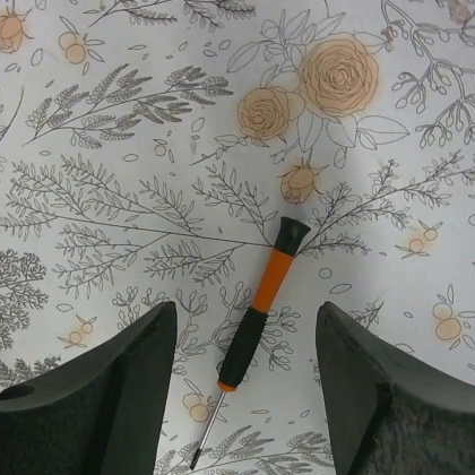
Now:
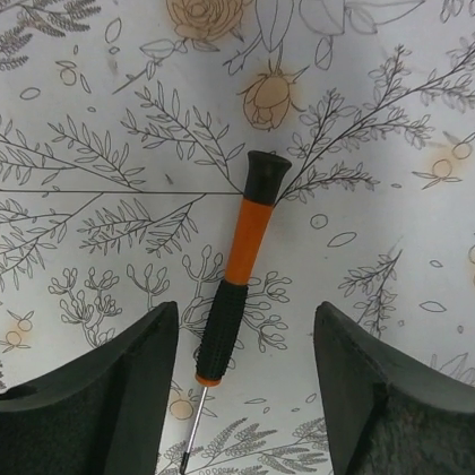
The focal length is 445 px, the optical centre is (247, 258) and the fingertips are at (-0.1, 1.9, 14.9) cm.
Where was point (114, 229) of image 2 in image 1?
[173, 261]
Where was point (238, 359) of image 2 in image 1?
[251, 374]
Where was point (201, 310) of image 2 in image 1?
[228, 331]
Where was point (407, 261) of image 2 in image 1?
[387, 310]
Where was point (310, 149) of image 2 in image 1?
[324, 221]
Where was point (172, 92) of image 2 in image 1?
[232, 169]
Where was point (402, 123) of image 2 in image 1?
[389, 211]
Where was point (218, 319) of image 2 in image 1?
[241, 339]
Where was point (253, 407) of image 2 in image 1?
[258, 417]
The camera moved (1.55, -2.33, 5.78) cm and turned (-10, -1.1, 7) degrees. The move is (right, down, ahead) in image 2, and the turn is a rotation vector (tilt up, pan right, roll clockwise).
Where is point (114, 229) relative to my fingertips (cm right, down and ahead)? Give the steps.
In image 1: (173, 261)
Lens distortion: small
Corrected for the turn = (173, 261) rotated by (10, 1.1, -7) degrees = (177, 192)
Parallax in x = 177 − 114 = 63 px
Pixels from centre = 177 − 247 = -70 px
Depth = (focal length × move right − pixels from centre × move ahead) ÷ parallax = (445 × 1.55 − (-70) × 5.78) ÷ 63 = (689.75 − (-404.6)) ÷ 63 = 1094.35 ÷ 63 = 17.4 cm
Right of the camera = (x − centre x) × depth ÷ focal length = (114 − 247) × 17.4 ÷ 445 = -5.2 cm
Down from the camera = (y − centre y) × depth ÷ focal length = (229 − 258) × 17.4 ÷ 445 = -1.1 cm
Offset = (right, down, depth) − fingertips = (-5.2, -1.1, 17.4) − (-0.1, 1.9, 14.9) = (-5.1, -3.0, 2.5) cm
Would closing now pinch that exact spot? no
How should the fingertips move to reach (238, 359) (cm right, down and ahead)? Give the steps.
In image 1: (251, 374)
Lens distortion: small
Corrected for the turn = (251, 374) rotated by (10, 1.1, -7) degrees = (268, 292)
Parallax in y = 292 − 359 = -67 px
Pixels from centre = 292 − 258 = 34 px
Depth = (focal length × move down − pixels from centre × move ahead) ÷ parallax = (445 × (-2.33) − 34 × 5.78) ÷ (-67) = (-1036.85 − 196.52) ÷ (-67) = -1233.37 ÷ (-67) = 18.4 cm
Right of the camera = (x − centre x) × depth ÷ focal length = (238 − 247) × 18.4 ÷ 445 = -0.4 cm
Down from the camera = (y − centre y) × depth ÷ focal length = (359 − 258) × 18.4 ÷ 445 = 4.2 cm
Offset = (right, down, depth) − fingertips = (-0.4, 4.2, 18.4) − (-0.1, 1.9, 14.9) = (-0.3, 2.3, 3.5) cm
Would closing now pinch that exact spot? no
